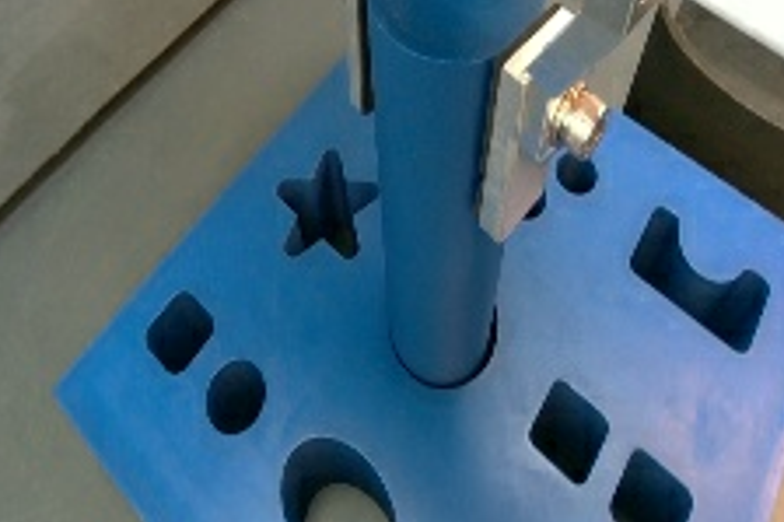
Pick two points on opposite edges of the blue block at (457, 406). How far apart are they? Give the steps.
Physical span ≈ 24.7 cm
Edge pixels: (128, 308), (772, 501)
Span in pixels = sqrt((772 - 128)^2 + (501 - 308)^2) = 672 px
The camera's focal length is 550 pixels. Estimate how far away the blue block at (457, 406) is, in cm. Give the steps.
Depth = focal length * physical span / span in pixels = 550 * 24.7 / 672 = 20.2 cm
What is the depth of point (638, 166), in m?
0.247
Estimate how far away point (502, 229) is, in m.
0.133
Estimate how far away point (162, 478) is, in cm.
19.5
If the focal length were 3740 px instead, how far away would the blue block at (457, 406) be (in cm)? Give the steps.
Depth = focal length * physical span / span in pixels = 3740 * 24.7 / 672 = 137.5 cm
